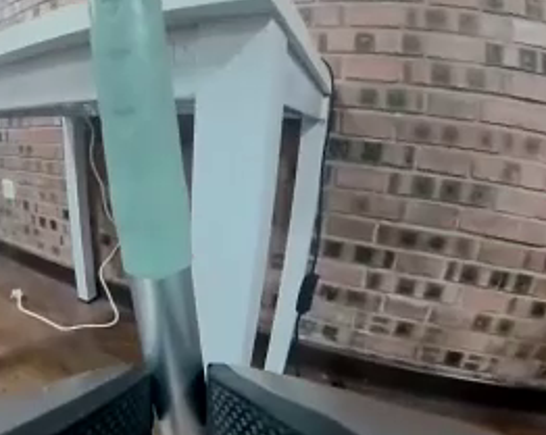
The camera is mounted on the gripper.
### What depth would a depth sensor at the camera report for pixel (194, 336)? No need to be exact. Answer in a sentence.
The z-distance from the camera to pixel (194, 336) is 101 mm.

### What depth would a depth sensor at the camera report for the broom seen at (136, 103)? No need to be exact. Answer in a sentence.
In camera coordinates, the broom seen at (136, 103) has a depth of 80 mm.

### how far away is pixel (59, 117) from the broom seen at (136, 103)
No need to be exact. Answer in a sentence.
The distance of the broom seen at (136, 103) from pixel (59, 117) is about 1142 mm.

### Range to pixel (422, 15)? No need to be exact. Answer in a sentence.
Pixel (422, 15) sits 626 mm from the camera.

